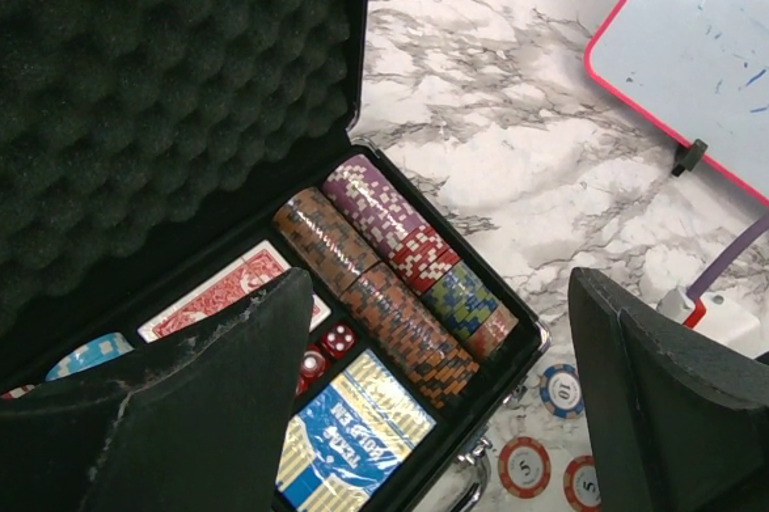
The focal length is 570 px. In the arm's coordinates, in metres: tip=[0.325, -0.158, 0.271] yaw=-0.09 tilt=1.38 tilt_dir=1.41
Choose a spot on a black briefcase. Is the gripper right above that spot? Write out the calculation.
Black briefcase: at (139, 18)
Going straight down, the gripper lands at: (323, 413)
Error right in the image ≈ -0.112 m
Error up in the image ≈ 0.130 m
Image right, in the arm's axes = (cos(yaw), sin(yaw)) = (cos(-0.09), sin(-0.09)) = (0.996, -0.090)
Image up, in the arm's axes = (-sin(yaw), cos(yaw)) = (0.090, 0.996)
Move = error right × image right + error up × image up = -0.112 × (0.996, -0.090) + 0.130 × (0.090, 0.996) = (-0.100, 0.140) m
Target = tip + move = (0.325, -0.158) + (-0.100, 0.140) = (0.225, -0.018) m
Length of the move = √((-0.100)² + 0.140²) = 0.172 m
Lined up (within 0.02 m)? 0.172 ≥ 0.02, so no
